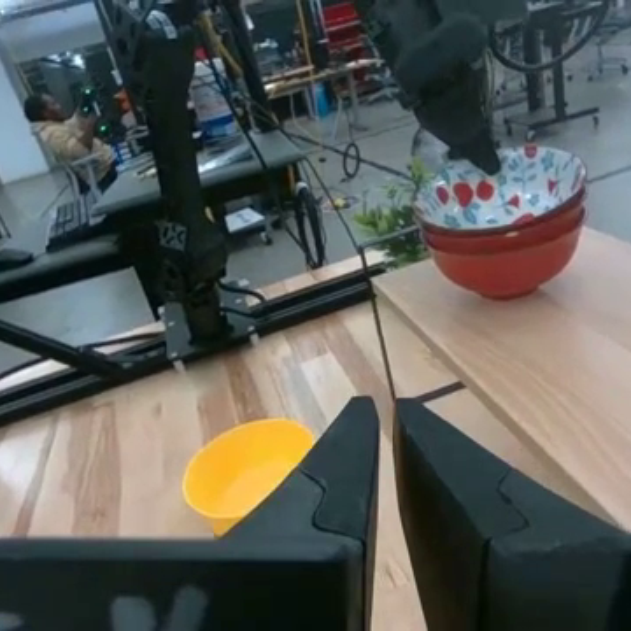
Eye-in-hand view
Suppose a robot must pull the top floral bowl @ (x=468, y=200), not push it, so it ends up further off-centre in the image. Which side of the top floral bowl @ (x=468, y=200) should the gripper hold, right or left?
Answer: Right.
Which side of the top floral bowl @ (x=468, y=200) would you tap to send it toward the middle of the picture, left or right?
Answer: Right.
